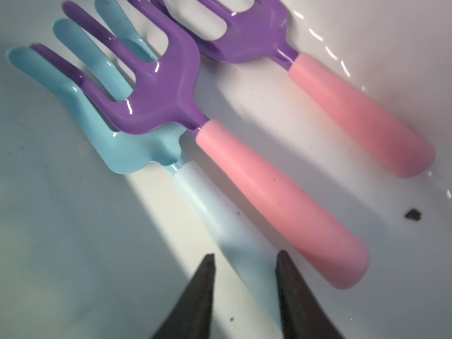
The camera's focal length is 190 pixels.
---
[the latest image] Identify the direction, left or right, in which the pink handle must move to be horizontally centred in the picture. left
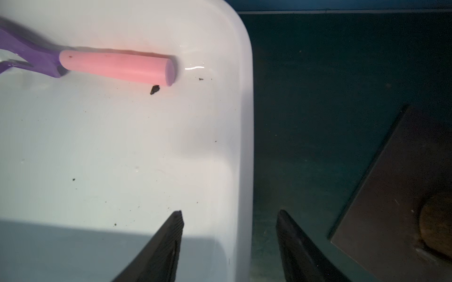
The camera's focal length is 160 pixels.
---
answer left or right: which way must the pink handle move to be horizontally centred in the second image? right
